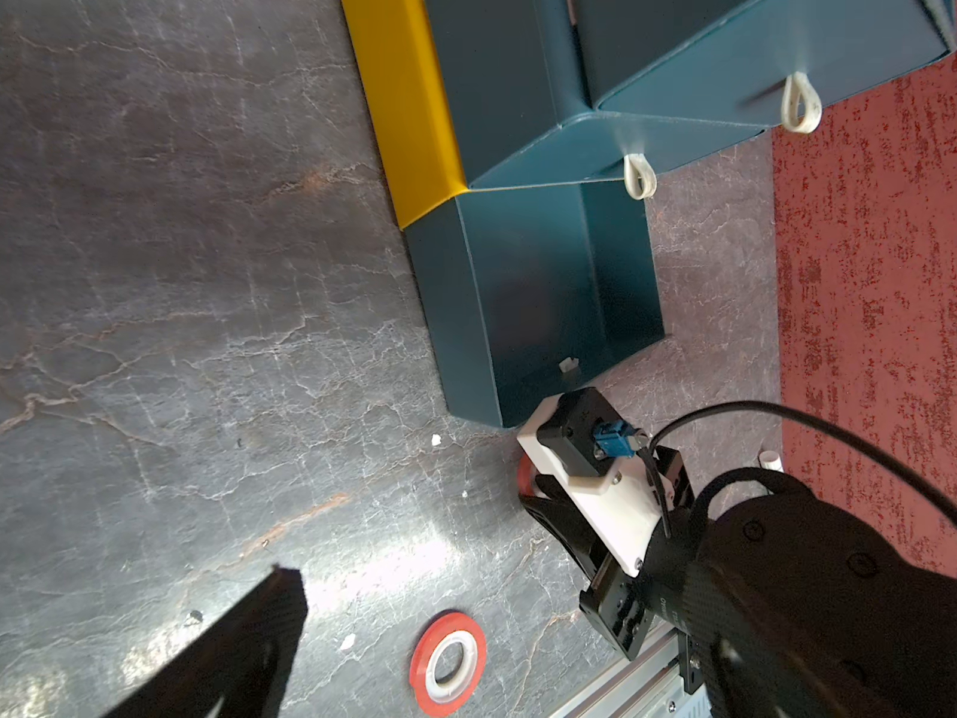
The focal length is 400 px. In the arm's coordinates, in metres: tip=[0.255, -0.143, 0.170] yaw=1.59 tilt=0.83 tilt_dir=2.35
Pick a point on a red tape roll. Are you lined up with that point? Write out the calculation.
Red tape roll: at (454, 629)
Where the gripper would land if lowered vertically: (314, 471)
Error right in the picture ≈ 0.089 m
Error up in the picture ≈ -0.106 m
Picture right, in the arm's axes = (cos(yaw), sin(yaw)) = (cos(1.59), sin(1.59)) = (-0.019, 1.000)
Picture up, in the arm's axes = (-sin(yaw), cos(yaw)) = (-1.000, -0.019)
Move = error right × picture right + error up × picture up = 0.089 × (-0.019, 1.000) + (-0.106) × (-1.000, -0.019) = (0.104, 0.091) m
Goal = tip + move = (0.255, -0.143) + (0.104, 0.091) = (0.359, -0.052) m
Distance to move = √(0.104² + 0.091²) = 0.138 m
Lined up (within 0.02 m)? 0.138 ≥ 0.02, so no
